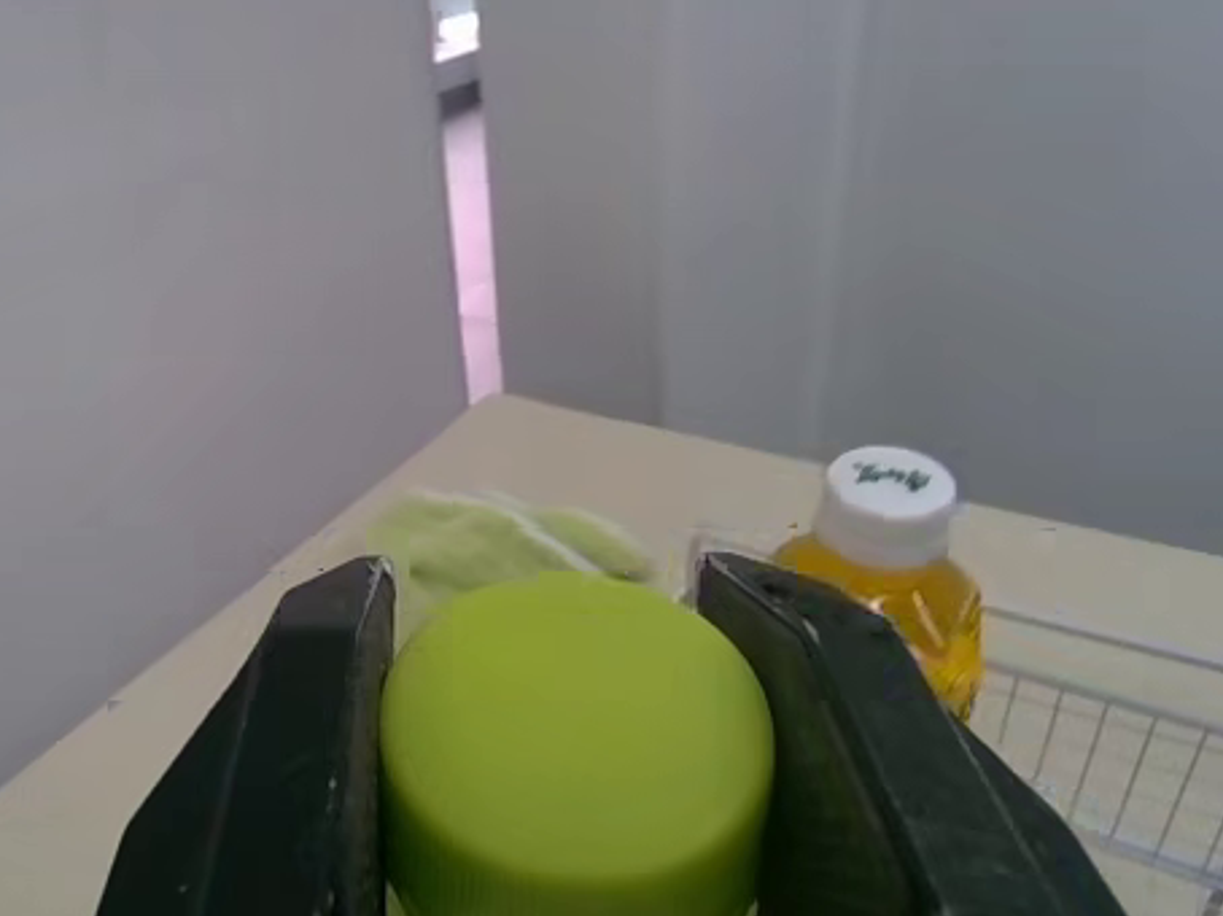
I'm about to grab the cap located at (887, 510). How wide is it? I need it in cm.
3

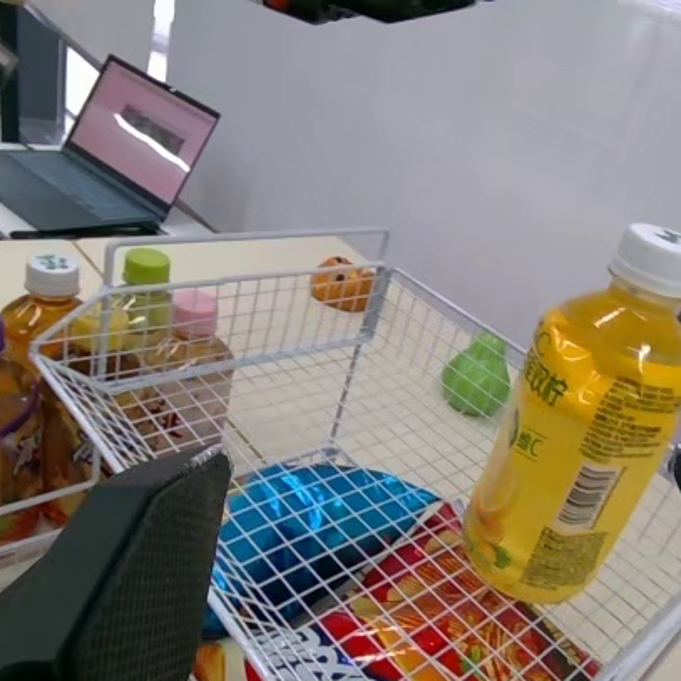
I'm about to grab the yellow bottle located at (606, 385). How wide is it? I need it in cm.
6

